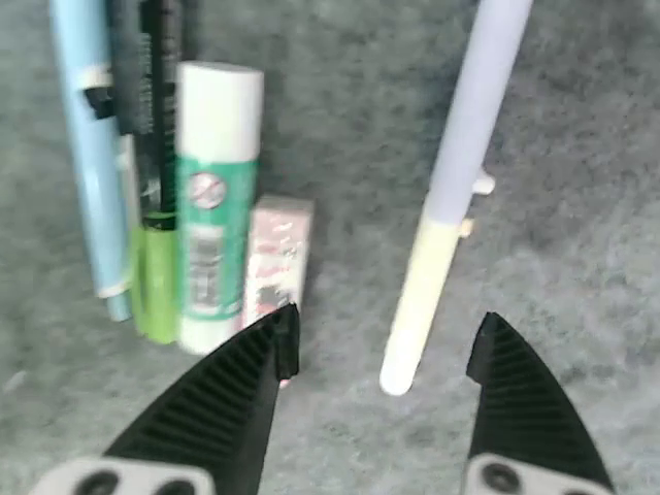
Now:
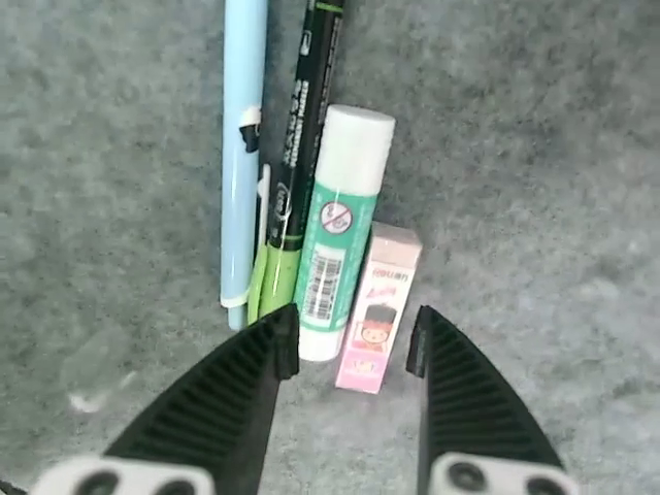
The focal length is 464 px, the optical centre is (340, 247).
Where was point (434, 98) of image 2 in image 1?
[307, 47]
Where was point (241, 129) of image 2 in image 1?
[86, 92]
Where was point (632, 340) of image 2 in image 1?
[573, 317]
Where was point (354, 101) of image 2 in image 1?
[217, 55]
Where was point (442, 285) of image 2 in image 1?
[349, 262]
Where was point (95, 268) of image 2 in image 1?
out of view
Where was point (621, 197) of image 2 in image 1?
[539, 152]
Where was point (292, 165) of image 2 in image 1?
[149, 132]
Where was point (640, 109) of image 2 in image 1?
[550, 47]
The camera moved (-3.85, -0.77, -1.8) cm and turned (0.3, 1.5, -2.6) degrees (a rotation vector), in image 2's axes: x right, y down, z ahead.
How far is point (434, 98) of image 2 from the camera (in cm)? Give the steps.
In image 1: (307, 47)
Lens distortion: small
Corrected for the turn = (307, 47) rotated by (-0.3, -1.5, 2.6) degrees = (304, 48)
Shift in x = 304 - 434 = -130 px
Pixels from centre = 304 - 340 = -36 px
Depth = (focal length * move right - pixels from centre * move ahead) / shift = (464 * (-3.85) - (-36) * (-1.8)) / (-130) = (-1786.4 - 64.8) / (-130) = -1851.2 / (-130) = 14.2 cm
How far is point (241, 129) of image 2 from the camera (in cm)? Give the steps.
In image 1: (86, 92)
Lens distortion: small
Corrected for the turn = (86, 92) rotated by (-0.3, -1.5, 2.6) degrees = (78, 81)
Shift in x = 78 - 241 = -163 px
Pixels from centre = 78 - 340 = -262 px
Depth = (focal length * move right - pixels from centre * move ahead) / shift = (464 * (-3.85) - (-262) * (-1.8)) / (-163) = (-1786.4 - 471.6) / (-163) = -2258 / (-163) = 13.9 cm
